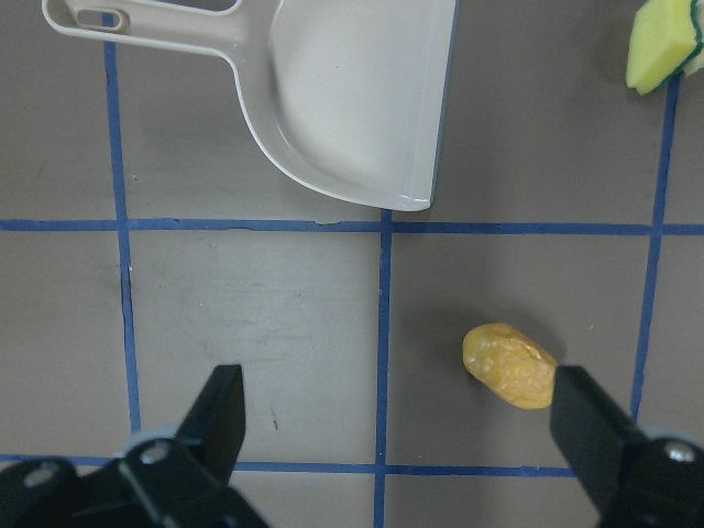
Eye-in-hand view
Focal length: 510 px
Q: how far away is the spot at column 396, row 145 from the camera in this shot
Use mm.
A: Approximately 443 millimeters.
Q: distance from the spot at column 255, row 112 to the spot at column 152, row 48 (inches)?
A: Estimated: 4.2 inches.
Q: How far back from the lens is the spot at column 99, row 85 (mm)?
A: Depth: 442 millimeters.
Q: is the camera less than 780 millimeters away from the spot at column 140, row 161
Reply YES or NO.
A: YES
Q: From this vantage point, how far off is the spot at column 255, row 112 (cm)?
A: Close to 43.5 centimeters.
